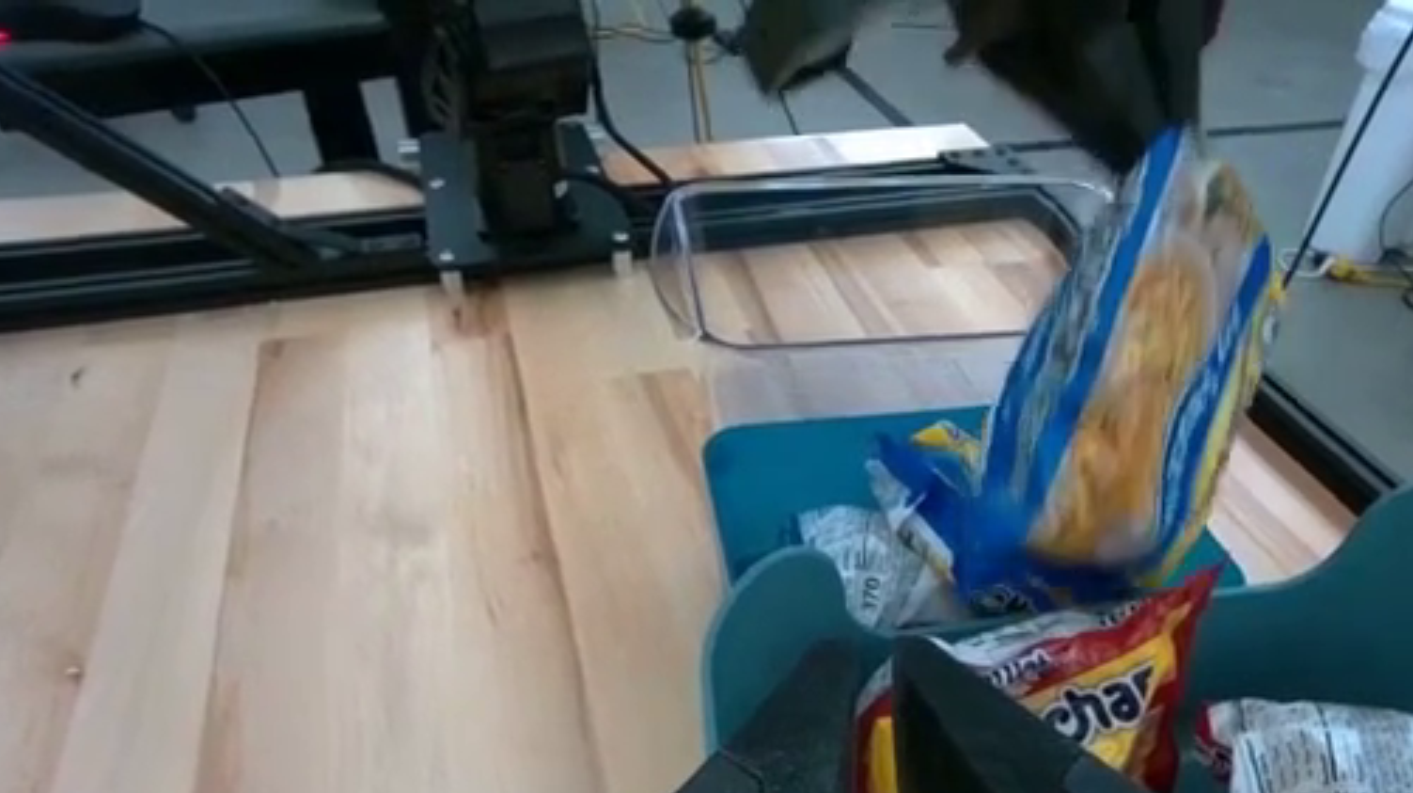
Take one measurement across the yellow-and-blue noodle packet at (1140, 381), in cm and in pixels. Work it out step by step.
Real span ≈ 14.0 cm
Edges: (957, 583), (1267, 244)
Span in the image = √((1267 − 957)² + (583 − 244)²) = 459 px
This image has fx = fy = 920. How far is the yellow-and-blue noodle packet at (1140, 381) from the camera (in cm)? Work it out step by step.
Distance from the camera = focal length × real span / span in the image = 920 × 14.0 / 459 = 28.1 cm
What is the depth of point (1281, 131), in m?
3.02
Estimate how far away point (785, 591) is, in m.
0.26
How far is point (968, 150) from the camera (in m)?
0.73
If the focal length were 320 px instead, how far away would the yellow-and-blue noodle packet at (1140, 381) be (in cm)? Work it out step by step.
Distance from the camera = focal length × real span / span in the image = 320 × 14.0 / 459 = 9.8 cm
